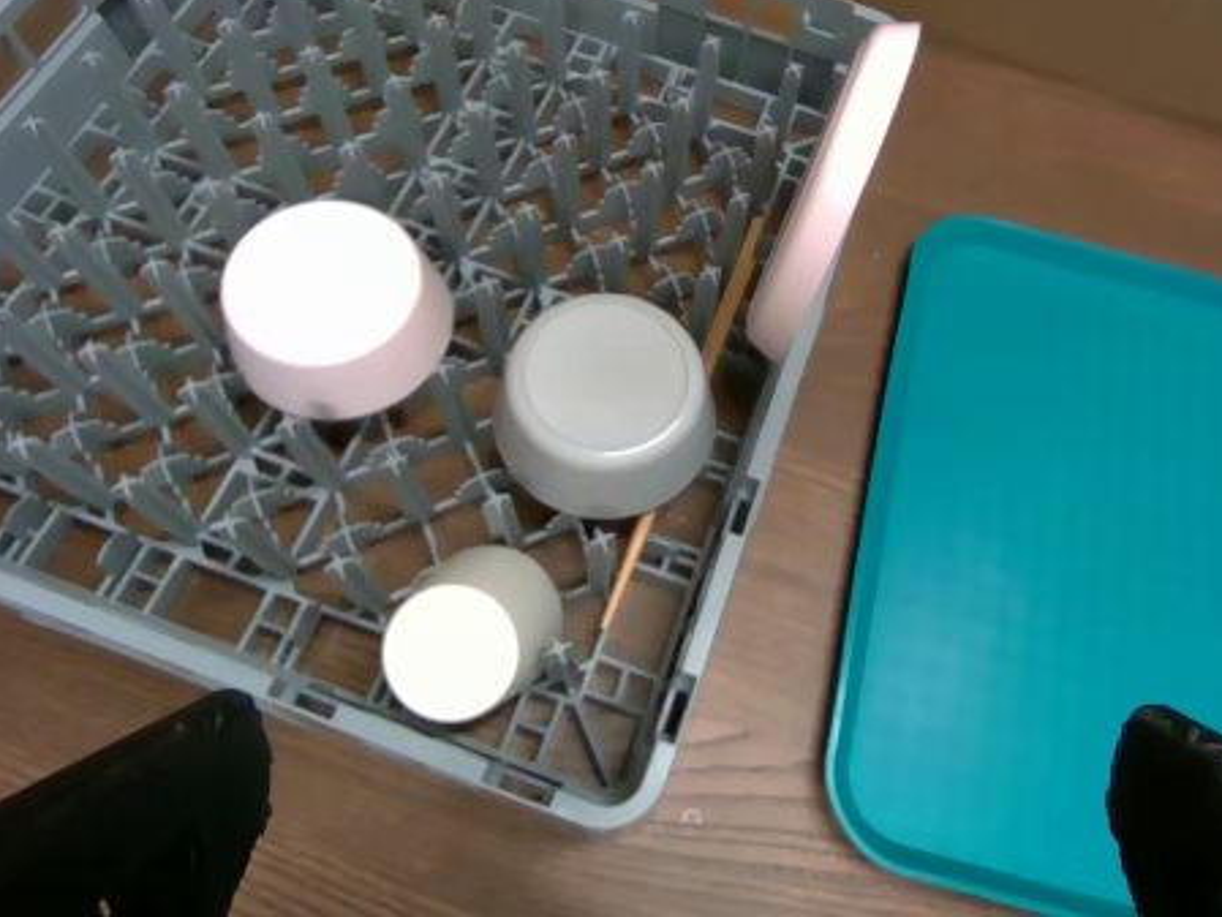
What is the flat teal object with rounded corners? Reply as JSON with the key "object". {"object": "tray"}
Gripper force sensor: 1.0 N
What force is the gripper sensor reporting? The gripper force sensor reads 1.0 N.
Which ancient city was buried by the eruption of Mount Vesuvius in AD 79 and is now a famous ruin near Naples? Pompeii
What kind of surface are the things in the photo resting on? A brown wooden surface
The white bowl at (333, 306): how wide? About 105 millimetres.
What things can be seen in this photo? There is a grey dish rack holding two upside-down bowls, a cup, a pale plate and a thin wooden stick, with a teal tray beside it and dark gripper fingers at the edges.
